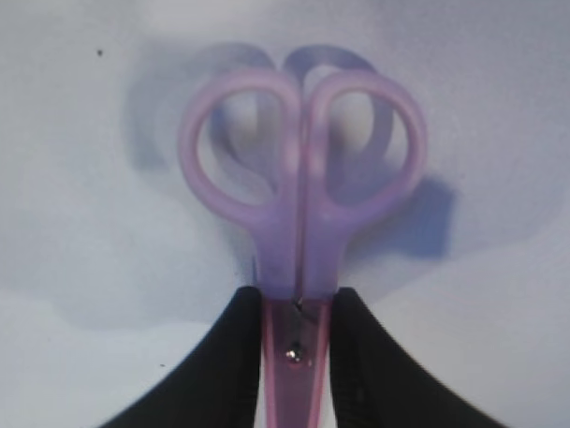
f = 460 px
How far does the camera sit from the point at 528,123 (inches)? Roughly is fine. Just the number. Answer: 4
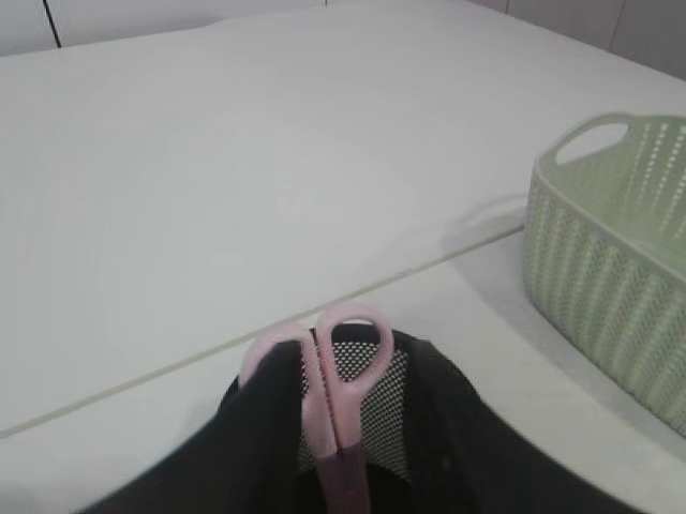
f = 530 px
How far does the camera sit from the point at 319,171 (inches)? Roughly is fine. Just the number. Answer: 18
